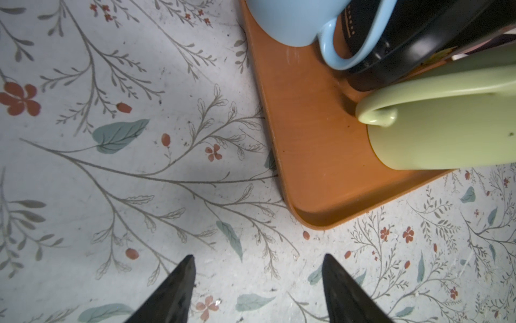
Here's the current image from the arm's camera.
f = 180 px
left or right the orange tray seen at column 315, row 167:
right
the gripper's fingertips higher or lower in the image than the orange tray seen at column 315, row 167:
lower
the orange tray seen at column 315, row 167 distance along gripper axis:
7.9 cm
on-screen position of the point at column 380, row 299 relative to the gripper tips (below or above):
below
